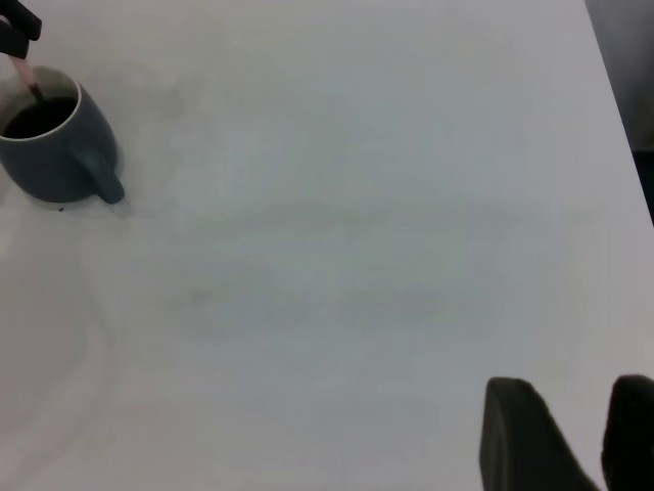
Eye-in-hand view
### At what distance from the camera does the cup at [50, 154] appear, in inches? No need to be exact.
20 inches

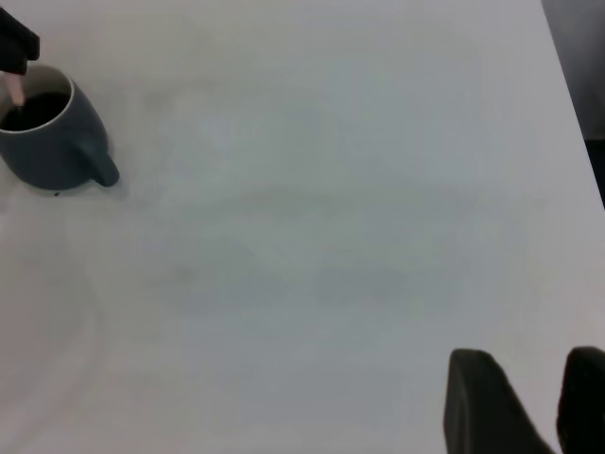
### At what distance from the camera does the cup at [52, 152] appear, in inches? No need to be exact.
20 inches

